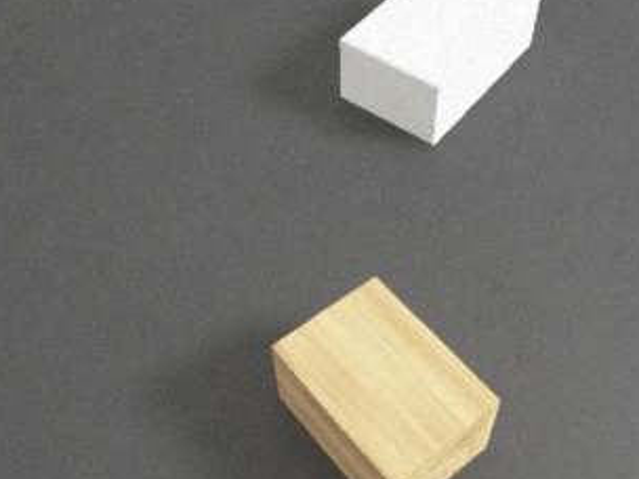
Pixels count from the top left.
What depth does the camera see the block located at (383,398) at? Round it. Don't use digits. -> nineteen centimetres
What depth does the camera see the spot at (560,64) at? Round it. Don't use digits. -> thirty centimetres
What depth does the camera see the spot at (421,280) at? Round it. Don't use digits. -> twenty-four centimetres
